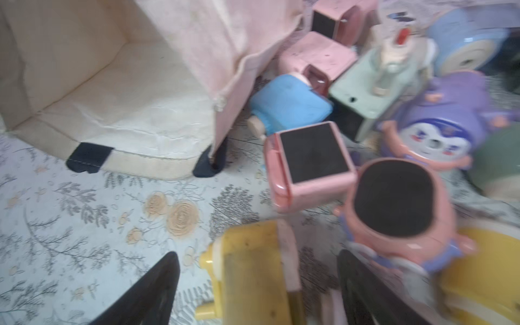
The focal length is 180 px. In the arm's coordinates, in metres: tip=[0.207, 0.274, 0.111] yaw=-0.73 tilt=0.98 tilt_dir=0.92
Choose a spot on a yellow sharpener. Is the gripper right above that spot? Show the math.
Yellow sharpener: pixel (253, 275)
Going straight down, the gripper lands at: (265, 265)
Offset right in the image ≈ -0.010 m
Offset up in the image ≈ -0.006 m
Image right, in the arm's axes = (cos(yaw), sin(yaw)) = (cos(-0.73), sin(-0.73)) = (0.745, -0.667)
Image up, in the arm's axes = (-sin(yaw), cos(yaw)) = (0.667, 0.745)
Move = offset right × image right + offset up × image up = -0.010 × (0.745, -0.667) + (-0.006) × (0.667, 0.745) = (-0.011, 0.002) m
Goal = tip + move = (0.207, 0.274) + (-0.011, 0.002) = (0.196, 0.276) m
Distance to move = √((-0.011)² + 0.002²) = 0.011 m
Lined up (within 0.02 m)? 0.011 < 0.02, so yes
